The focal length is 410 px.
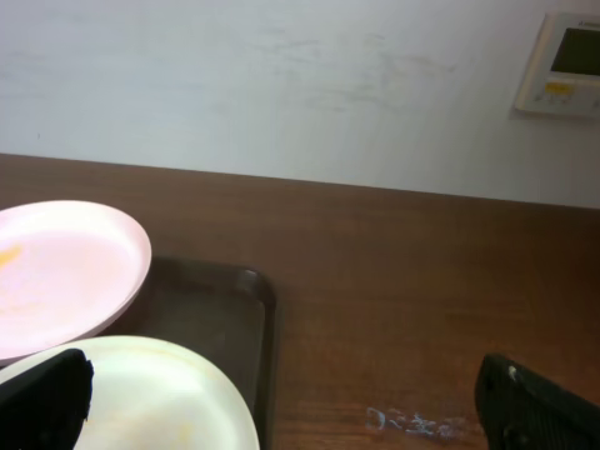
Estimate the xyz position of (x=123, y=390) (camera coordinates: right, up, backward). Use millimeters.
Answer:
(-118, -111, -264)

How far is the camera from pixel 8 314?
0.310 meters

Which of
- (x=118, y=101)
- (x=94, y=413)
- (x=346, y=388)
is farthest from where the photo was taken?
(x=118, y=101)

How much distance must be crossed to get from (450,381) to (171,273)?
0.259 m

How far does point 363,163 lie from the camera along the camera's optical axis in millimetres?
624

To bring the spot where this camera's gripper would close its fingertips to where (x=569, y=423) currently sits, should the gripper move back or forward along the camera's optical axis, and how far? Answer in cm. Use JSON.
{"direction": "back", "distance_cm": 2.7}

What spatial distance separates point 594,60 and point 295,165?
1.416ft

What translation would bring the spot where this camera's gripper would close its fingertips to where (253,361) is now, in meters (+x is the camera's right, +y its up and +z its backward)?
(-0.032, -0.071, -0.216)

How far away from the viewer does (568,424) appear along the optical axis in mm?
68

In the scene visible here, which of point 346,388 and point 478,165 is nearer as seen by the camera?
point 346,388

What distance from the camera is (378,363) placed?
328mm

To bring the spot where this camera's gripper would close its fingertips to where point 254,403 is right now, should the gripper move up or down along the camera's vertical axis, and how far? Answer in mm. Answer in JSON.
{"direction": "down", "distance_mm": 89}

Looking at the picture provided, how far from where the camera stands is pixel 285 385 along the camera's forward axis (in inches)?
11.67

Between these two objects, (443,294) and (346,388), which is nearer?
(346,388)

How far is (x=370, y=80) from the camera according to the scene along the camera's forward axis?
22.23 inches

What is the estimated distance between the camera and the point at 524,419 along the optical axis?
79mm

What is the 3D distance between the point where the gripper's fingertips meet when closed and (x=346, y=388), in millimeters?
229

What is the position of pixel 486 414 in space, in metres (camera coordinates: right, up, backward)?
(0.042, -0.043, -0.093)

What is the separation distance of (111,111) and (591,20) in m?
0.657

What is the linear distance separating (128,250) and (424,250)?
33.3cm

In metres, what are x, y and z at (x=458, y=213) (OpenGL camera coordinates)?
(0.230, 0.017, -0.601)

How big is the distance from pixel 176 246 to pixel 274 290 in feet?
0.405

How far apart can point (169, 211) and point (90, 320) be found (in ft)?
0.671

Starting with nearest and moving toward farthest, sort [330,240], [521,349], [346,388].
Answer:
[346,388], [521,349], [330,240]

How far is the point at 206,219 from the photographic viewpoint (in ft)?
1.615

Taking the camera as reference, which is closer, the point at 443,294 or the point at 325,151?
the point at 443,294

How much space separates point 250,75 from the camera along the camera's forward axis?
0.552m
